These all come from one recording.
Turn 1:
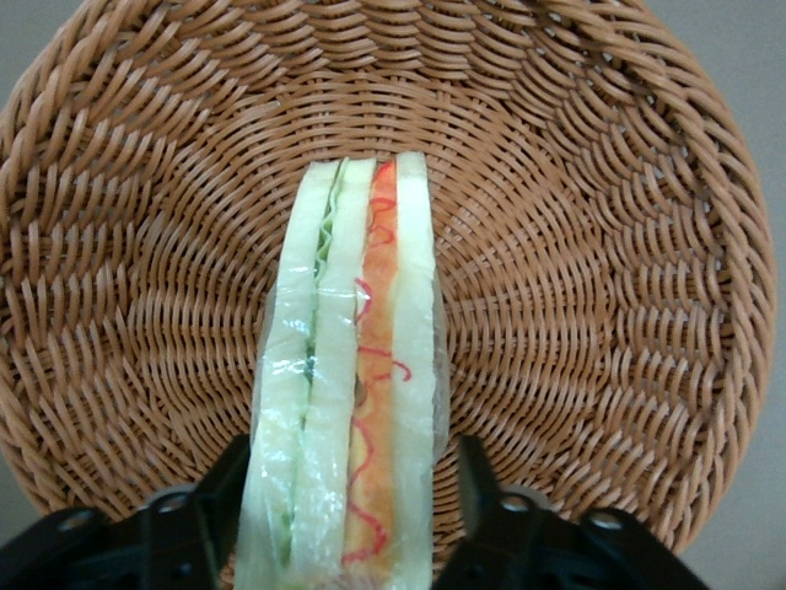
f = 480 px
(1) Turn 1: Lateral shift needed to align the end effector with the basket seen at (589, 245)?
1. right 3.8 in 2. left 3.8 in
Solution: 1
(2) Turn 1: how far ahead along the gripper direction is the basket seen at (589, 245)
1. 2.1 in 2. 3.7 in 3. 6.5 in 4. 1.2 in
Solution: 1
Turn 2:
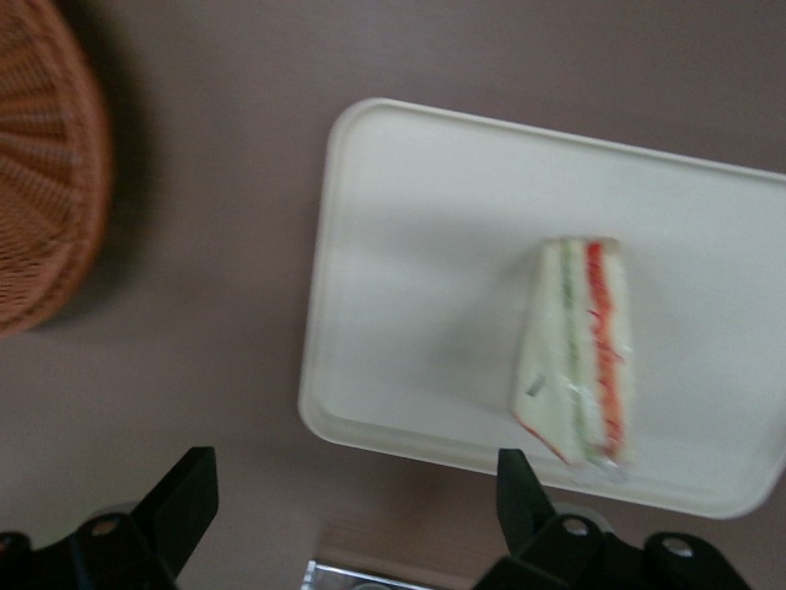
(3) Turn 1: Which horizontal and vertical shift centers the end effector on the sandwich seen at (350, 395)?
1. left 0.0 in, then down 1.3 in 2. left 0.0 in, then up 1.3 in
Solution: 2
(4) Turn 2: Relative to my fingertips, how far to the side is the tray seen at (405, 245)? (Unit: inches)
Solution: Right 0.8 in
